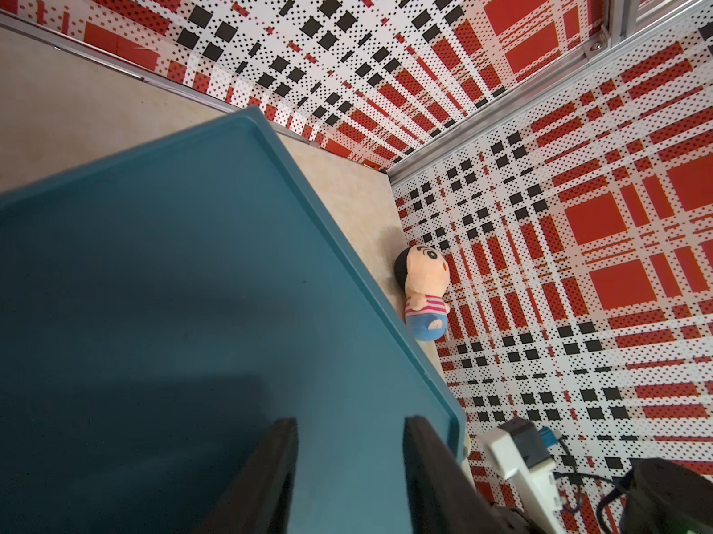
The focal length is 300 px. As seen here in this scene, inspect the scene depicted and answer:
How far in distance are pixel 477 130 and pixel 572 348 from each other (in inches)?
17.37

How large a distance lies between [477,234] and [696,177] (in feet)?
1.069

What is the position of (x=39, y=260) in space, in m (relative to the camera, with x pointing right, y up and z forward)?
(-0.086, 0.002, 0.077)

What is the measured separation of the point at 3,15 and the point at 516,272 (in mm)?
773

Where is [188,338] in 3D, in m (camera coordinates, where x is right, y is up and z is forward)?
(-0.054, -0.022, 0.095)

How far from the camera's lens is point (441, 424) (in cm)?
15.2

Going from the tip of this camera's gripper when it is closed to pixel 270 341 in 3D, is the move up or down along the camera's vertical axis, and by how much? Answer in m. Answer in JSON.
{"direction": "up", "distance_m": 0.023}

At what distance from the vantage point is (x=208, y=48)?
0.364m

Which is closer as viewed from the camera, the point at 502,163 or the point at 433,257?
the point at 433,257

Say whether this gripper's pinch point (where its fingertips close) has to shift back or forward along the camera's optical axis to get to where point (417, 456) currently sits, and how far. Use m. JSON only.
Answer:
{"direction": "back", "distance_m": 0.018}

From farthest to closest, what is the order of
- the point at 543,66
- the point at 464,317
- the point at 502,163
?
the point at 464,317
the point at 502,163
the point at 543,66

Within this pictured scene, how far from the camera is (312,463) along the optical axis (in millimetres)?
107

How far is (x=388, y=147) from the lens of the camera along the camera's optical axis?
66.1 centimetres

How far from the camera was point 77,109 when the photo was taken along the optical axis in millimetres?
268

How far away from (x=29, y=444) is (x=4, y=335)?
26 millimetres

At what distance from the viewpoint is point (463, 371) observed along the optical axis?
0.692m

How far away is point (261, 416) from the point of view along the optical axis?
10.1cm

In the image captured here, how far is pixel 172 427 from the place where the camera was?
86mm

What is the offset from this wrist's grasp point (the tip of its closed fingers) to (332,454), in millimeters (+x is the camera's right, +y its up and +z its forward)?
(-6, -16, 17)

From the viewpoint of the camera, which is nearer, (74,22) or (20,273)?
(20,273)

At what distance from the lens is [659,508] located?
0.233 metres

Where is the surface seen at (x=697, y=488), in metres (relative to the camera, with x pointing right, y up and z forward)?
(0.257, -0.157, 0.237)

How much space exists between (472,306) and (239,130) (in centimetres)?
64.7

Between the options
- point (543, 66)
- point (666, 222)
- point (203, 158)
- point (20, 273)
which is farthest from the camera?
point (543, 66)

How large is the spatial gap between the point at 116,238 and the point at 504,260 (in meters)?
0.667

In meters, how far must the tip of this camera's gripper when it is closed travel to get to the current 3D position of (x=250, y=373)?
0.037

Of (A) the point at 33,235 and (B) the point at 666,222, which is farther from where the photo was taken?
(B) the point at 666,222
